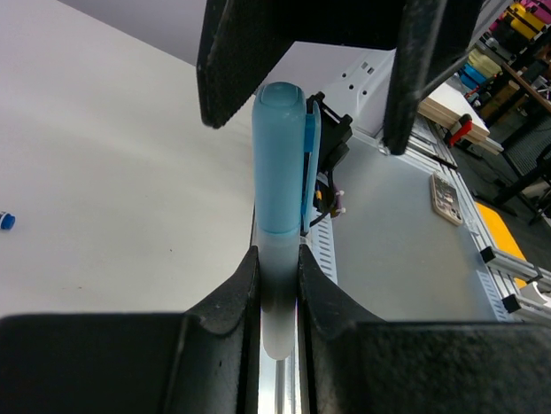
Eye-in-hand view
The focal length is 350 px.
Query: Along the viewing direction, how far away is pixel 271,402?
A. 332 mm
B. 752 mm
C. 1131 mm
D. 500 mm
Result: A. 332 mm
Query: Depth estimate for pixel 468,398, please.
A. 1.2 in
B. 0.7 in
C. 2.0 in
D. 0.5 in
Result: A. 1.2 in
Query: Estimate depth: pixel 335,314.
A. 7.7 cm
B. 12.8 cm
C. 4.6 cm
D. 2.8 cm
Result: A. 7.7 cm
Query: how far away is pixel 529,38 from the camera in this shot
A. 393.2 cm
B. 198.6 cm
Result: A. 393.2 cm
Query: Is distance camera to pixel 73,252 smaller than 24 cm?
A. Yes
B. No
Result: B. No
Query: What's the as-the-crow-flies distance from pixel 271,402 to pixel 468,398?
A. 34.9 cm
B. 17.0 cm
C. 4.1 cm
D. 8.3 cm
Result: A. 34.9 cm
